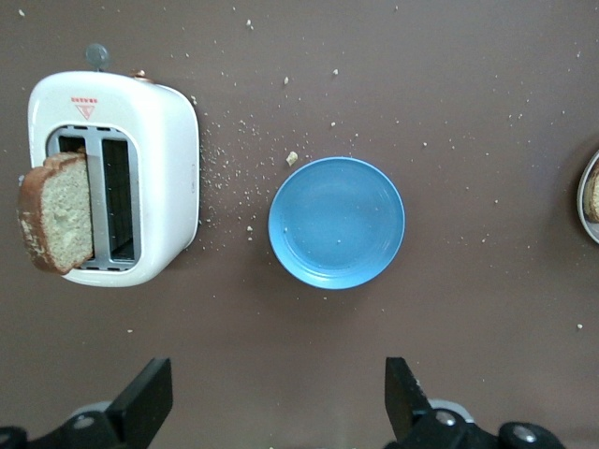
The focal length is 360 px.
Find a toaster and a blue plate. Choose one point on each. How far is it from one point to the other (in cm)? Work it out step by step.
Toaster: at (134, 123), depth ≈ 34.6 cm
Blue plate: at (335, 219), depth ≈ 54.1 cm
Offset across the image ≈ 22.8 cm
Depth offset = 54.1 − 34.6 = 19.5 cm
Distance = √(offset across the image² + depth offset²) = √(22.8² + 19.5²) = 30.0 cm
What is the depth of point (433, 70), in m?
0.496
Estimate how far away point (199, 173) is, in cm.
52.1
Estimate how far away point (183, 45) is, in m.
0.477
